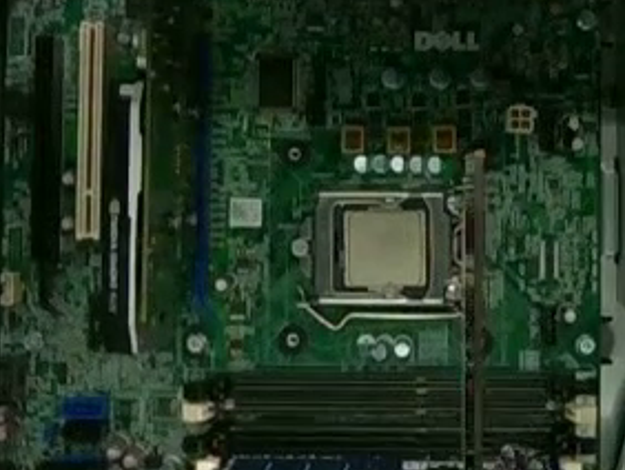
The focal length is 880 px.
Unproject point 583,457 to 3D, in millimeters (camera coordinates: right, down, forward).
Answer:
(105, 86, 336)

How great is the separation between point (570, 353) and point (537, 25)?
0.442 feet

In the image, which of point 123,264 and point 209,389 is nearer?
point 123,264

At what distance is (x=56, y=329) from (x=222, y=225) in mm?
79

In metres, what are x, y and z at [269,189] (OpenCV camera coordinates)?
(-0.017, -0.019, 0.363)

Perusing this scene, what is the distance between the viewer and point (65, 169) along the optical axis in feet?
1.196

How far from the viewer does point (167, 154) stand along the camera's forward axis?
310 millimetres

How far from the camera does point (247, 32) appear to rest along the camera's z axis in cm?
36.0

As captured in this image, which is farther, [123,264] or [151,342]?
[151,342]

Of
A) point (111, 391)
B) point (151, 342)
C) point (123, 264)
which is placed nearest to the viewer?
point (123, 264)

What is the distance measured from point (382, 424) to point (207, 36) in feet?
0.563

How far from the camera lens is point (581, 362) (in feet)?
1.157

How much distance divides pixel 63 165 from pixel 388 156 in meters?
0.131

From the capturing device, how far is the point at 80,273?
0.371 m

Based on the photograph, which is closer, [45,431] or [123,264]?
[123,264]

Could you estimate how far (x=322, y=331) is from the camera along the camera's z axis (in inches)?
14.31

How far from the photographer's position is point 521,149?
0.350 meters

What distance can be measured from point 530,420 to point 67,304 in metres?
0.192

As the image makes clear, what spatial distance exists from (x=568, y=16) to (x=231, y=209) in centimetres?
15.9

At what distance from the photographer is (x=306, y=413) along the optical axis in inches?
14.27

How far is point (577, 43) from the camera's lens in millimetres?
345

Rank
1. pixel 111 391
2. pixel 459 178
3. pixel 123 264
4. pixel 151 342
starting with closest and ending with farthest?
pixel 123 264
pixel 151 342
pixel 459 178
pixel 111 391

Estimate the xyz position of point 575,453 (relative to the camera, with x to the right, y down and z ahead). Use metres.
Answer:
(0.101, 0.084, 0.337)
